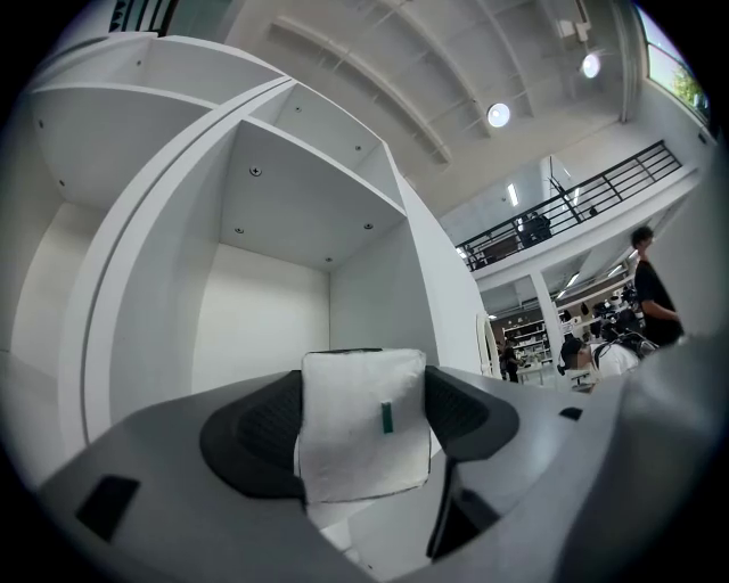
What's the camera depth reading for the white pack at [362, 399]? Answer: Depth: 75 mm.
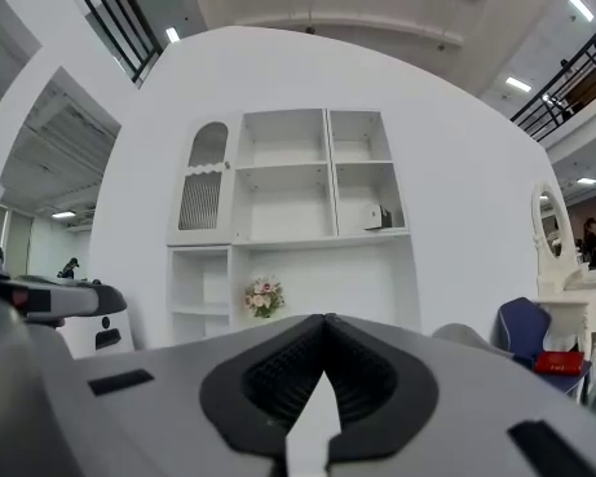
What's the camera depth reading for point [369, 123]? Answer: Depth: 873 mm.
